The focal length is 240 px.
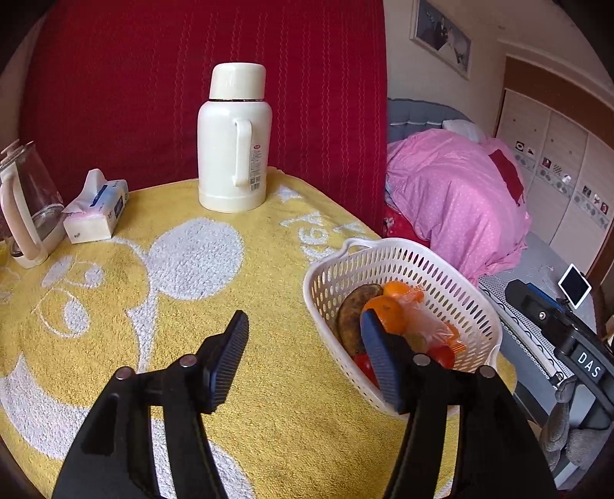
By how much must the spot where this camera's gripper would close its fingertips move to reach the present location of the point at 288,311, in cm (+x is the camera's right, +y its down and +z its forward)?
(-1.7, 2.5, 10.7)

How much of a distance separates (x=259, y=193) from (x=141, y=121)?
0.635 m

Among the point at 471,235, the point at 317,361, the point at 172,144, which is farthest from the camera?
the point at 471,235

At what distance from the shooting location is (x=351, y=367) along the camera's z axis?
0.126m

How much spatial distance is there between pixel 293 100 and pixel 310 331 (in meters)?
0.908

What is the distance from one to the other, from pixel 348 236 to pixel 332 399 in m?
0.245

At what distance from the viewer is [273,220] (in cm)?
36.3

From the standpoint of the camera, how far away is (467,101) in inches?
64.63

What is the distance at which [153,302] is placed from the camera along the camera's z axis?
0.700ft

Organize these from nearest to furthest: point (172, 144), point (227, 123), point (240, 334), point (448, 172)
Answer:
1. point (240, 334)
2. point (227, 123)
3. point (172, 144)
4. point (448, 172)

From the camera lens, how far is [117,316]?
18.7cm

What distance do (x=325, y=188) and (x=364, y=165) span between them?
24.5 cm

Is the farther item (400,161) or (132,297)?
(400,161)

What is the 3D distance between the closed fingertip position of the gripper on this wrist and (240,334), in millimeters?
43

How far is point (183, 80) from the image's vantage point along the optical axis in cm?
58.4

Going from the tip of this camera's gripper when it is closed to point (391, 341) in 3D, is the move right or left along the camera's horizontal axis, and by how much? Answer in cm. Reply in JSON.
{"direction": "right", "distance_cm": 3.5}

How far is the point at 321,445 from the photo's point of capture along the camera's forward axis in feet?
0.445

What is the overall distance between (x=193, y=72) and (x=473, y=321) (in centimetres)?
99.9

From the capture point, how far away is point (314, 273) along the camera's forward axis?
0.188 m

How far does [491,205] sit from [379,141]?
0.629m

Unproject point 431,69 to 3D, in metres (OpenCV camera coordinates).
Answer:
(1.044, -1.511, 1.282)

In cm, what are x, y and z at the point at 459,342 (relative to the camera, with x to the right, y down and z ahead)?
(13.1, 7.6, 15.7)

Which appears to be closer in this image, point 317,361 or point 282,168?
point 317,361

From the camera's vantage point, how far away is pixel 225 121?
0.930 feet

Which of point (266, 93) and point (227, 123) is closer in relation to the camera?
point (227, 123)

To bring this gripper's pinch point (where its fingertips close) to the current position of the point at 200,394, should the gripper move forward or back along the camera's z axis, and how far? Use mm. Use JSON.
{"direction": "back", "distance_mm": 69}

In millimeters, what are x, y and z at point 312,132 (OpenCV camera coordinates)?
(35, -506, 898)
